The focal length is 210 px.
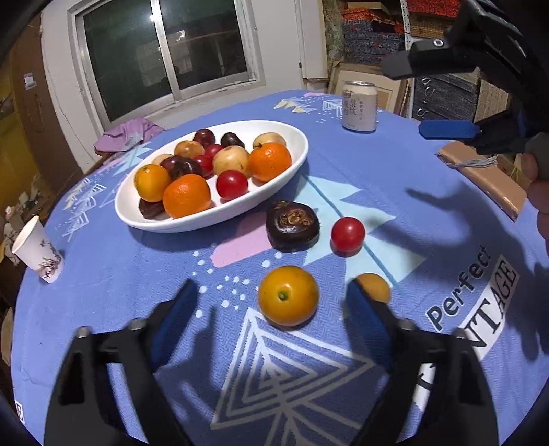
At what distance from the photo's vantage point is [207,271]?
0.546ft

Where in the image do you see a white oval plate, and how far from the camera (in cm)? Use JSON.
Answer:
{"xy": [295, 137], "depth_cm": 26.1}

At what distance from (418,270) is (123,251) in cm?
29.0

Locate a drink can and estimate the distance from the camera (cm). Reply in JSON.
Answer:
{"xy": [359, 106], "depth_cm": 28.8}

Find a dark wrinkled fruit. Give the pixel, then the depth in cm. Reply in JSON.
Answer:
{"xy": [292, 225], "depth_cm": 16.2}

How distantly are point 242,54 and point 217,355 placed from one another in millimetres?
1622

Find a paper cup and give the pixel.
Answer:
[38, 250]

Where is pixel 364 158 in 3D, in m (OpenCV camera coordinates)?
(0.127, -0.093, 0.260)

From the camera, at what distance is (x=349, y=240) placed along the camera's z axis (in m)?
0.148

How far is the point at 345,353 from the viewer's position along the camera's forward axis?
0.352 ft

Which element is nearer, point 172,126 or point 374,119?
point 374,119

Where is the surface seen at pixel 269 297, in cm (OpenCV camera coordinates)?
(-0.1, 3.9, 11.1)

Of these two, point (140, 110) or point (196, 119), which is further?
point (140, 110)

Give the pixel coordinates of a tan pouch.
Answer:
(487, 175)

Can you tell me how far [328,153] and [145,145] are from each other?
1.449ft

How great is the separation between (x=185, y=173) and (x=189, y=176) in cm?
4.4

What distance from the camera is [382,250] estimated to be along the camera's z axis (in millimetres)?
156

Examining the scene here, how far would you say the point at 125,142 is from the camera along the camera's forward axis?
0.822 metres

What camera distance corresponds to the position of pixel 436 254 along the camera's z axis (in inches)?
5.50

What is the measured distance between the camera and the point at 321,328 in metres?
0.123

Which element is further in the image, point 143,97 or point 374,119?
point 143,97

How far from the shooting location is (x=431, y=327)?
101 millimetres

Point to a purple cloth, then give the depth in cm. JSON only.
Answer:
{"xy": [127, 132], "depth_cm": 80.8}
